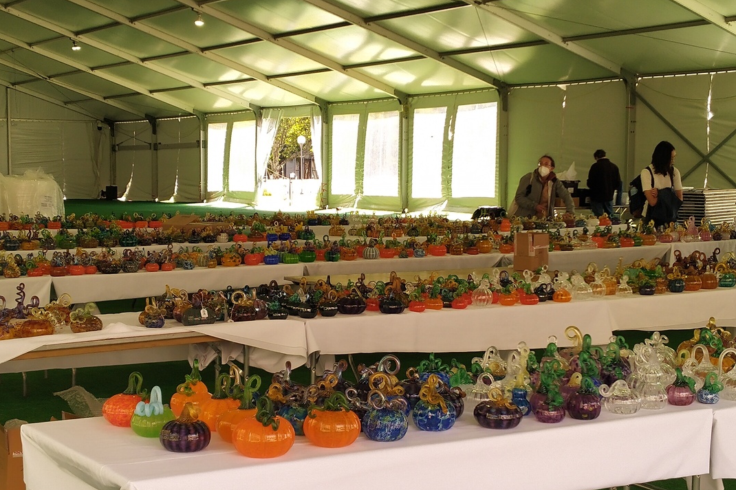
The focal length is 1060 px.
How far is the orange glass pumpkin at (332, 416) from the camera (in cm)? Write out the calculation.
Edges: (310, 443), (353, 411)
True size ≈ 14.3 cm
Size in the image = √((353 - 310)² + (443 - 411)²) = 54 px
Depth = focal length × true size / size in the image = 1060 × 14.3 / 54 = 280.7 cm
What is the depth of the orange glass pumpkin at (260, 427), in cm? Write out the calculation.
Edges: (280, 417), (242, 455)
True size ≈ 13.8 cm
Size in the image = √((280 - 242)² + (455 - 417)²) = 54 px
Depth = focal length × true size / size in the image = 1060 × 13.8 / 54 = 270.9 cm
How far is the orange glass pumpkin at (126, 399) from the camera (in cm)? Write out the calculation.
Edges: (135, 371), (113, 426)
True size ≈ 16.9 cm
Size in the image = √((135 - 113)² + (426 - 371)²) = 59 px
Depth = focal length × true size / size in the image = 1060 × 16.9 / 59 = 303.6 cm
